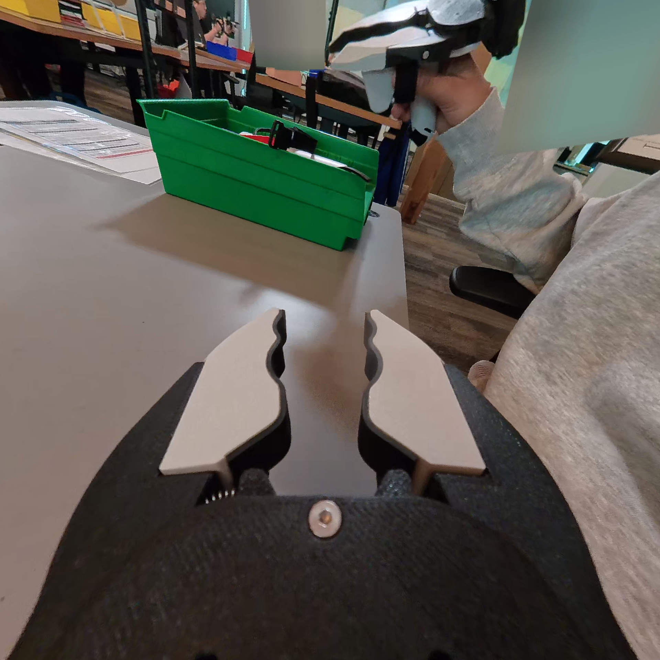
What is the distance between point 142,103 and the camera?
32.2cm

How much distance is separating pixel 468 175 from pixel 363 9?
6897 mm

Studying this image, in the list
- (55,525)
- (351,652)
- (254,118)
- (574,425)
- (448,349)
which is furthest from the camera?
(448,349)

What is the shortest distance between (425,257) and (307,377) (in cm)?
232.3

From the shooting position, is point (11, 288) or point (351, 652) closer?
point (351, 652)

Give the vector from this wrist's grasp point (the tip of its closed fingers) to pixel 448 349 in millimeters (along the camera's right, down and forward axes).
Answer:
(636, 115, 1338)

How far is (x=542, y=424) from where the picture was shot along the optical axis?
200 mm

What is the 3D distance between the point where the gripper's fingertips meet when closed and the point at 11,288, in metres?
0.256

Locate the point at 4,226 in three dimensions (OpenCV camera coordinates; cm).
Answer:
(-30.8, -9.8, 26.2)

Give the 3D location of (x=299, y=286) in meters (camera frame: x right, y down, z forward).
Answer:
(-0.034, -0.048, 0.310)

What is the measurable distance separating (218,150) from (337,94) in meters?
1.412

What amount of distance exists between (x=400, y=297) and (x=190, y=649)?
1.108 feet

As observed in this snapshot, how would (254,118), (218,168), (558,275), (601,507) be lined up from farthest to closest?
1. (254,118)
2. (218,168)
3. (558,275)
4. (601,507)

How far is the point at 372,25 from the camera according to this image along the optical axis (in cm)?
28.3

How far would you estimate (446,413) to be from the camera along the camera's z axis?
0.243ft

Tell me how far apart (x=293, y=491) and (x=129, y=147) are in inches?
24.26

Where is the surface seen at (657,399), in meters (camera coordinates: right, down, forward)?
(0.189, 0.040, 0.160)

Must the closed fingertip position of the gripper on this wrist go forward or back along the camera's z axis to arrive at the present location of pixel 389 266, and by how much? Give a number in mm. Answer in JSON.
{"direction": "forward", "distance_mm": 256}

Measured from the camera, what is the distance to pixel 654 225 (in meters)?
0.202

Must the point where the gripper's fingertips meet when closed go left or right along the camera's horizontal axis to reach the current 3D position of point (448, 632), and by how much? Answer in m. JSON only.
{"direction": "right", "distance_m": 0.018}

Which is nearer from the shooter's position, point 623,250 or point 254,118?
point 623,250

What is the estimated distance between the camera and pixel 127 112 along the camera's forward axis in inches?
124.84

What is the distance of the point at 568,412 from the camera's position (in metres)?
0.202

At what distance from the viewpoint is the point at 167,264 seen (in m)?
0.282

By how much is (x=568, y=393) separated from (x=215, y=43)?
470.1 cm

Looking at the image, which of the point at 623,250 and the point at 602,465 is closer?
the point at 602,465

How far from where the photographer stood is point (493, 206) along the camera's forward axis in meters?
0.339
